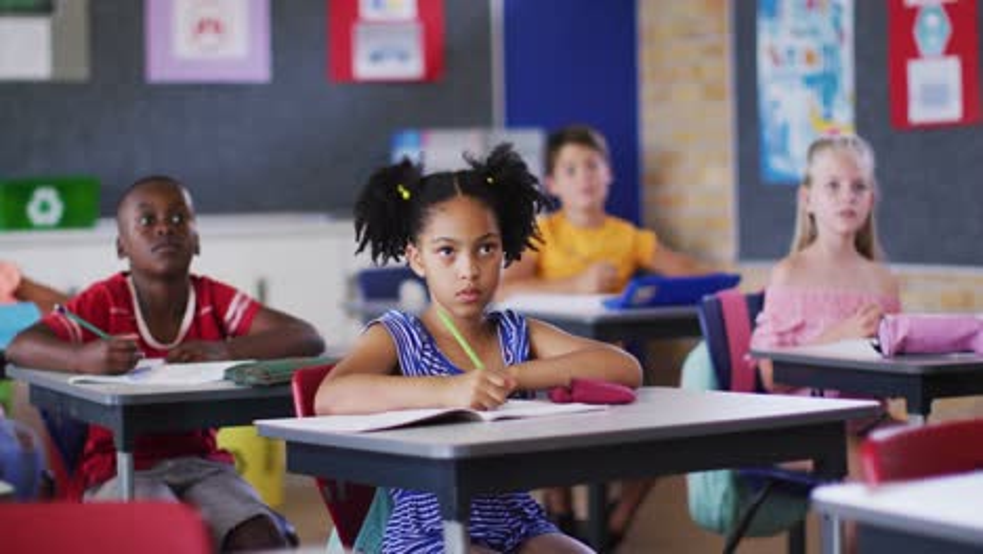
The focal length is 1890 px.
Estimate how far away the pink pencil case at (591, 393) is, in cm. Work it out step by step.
Edges: (549, 391), (635, 395)
Actual size ≈ 14.8 cm
Apparent size = sqrt((635 - 549)^2 + (395 - 391)^2) = 86 px
Distance from the camera = focal length * actual size / apparent size = 1890 * 14.8 / 86 = 325.3 cm
